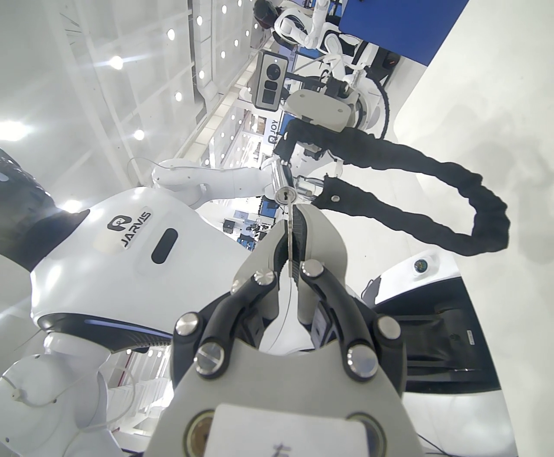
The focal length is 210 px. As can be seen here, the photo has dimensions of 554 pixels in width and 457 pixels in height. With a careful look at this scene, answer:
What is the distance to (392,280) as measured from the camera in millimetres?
786

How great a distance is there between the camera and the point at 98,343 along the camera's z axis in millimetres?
295

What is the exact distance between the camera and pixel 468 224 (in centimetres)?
33.4

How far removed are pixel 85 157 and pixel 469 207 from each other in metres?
3.955

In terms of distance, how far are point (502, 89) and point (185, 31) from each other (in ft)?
17.512

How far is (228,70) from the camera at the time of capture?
551.8 centimetres

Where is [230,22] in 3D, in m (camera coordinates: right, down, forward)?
(-1.327, -4.786, 4.775)

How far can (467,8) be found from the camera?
441 mm

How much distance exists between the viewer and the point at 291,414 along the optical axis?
0.046 meters

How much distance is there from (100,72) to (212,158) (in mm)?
3000

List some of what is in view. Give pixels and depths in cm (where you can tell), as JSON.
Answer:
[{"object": "keyhole", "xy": [285, 197]}, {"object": "key", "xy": [289, 236], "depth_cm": 11.3}]

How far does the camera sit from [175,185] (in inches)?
20.17

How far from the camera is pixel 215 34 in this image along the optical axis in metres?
4.531

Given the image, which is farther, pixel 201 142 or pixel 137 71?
pixel 201 142

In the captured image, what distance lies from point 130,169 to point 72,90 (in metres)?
1.444

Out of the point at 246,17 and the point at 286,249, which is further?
the point at 246,17

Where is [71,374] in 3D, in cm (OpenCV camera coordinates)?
(-30.9, 22.5, 26.0)

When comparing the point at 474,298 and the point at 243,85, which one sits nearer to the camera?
the point at 474,298
